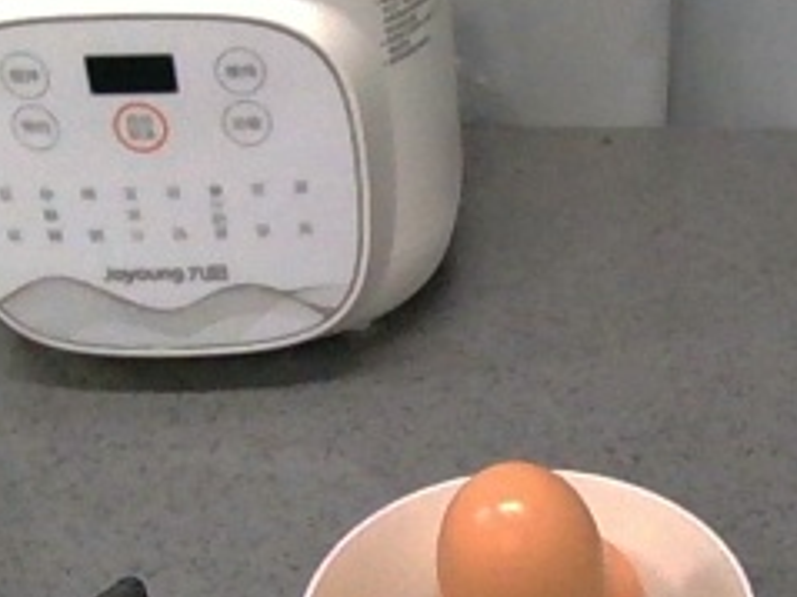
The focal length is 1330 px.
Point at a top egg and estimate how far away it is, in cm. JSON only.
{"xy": [521, 575], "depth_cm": 32.3}
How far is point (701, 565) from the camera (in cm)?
37.3
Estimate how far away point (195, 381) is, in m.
0.523
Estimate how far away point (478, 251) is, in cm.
61.7
